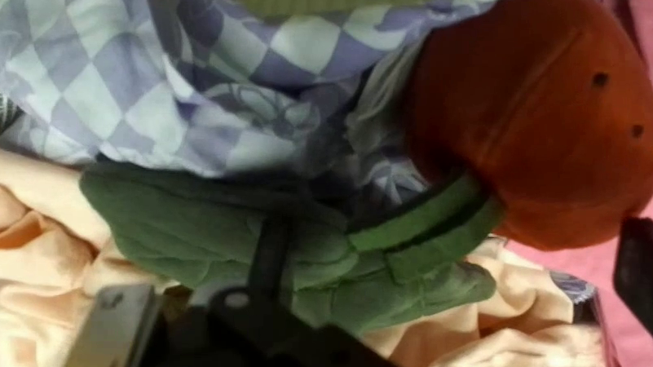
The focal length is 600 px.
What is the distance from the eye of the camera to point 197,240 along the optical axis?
160 millimetres

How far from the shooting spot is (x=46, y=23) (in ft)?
0.503

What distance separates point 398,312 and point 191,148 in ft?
0.245

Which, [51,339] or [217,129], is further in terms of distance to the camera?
[51,339]

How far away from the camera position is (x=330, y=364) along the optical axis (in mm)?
88

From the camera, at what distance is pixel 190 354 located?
0.113 metres

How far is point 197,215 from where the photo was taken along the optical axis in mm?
157

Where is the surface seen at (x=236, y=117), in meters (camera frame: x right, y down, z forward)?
(-0.022, -0.016, 0.145)

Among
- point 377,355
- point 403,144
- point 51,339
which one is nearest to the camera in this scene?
point 377,355

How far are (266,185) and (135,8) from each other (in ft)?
0.175

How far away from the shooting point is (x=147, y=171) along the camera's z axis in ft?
0.529

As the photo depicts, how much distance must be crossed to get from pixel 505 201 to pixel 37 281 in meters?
0.150

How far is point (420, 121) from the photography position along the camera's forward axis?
16.6 cm

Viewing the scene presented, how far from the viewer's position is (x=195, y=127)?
0.148 metres

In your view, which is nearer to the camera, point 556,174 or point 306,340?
point 306,340

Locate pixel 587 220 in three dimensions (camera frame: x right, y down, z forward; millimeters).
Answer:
(70, 10, 158)

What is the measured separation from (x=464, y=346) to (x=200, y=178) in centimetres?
16.0
